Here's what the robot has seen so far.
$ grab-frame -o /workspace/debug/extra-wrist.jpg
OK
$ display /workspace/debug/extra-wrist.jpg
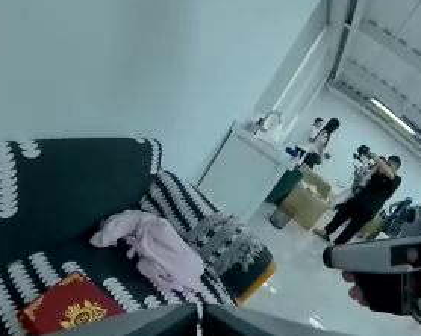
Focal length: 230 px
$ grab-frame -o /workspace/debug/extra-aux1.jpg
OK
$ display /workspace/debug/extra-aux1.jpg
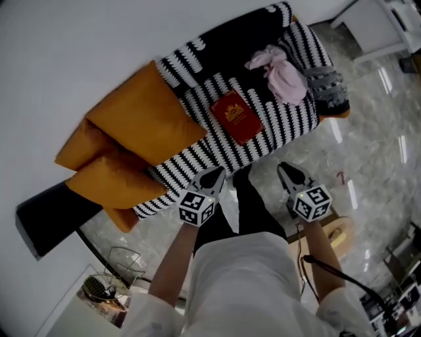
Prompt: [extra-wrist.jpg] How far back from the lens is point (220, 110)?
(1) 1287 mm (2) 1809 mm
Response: (1)

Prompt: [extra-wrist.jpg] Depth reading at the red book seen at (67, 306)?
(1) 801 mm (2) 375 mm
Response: (2)

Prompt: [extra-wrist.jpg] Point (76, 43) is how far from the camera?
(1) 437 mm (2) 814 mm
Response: (1)

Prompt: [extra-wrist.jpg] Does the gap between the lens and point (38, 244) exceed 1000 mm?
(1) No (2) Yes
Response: (1)

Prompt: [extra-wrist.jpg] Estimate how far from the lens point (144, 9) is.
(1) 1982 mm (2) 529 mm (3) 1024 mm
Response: (2)

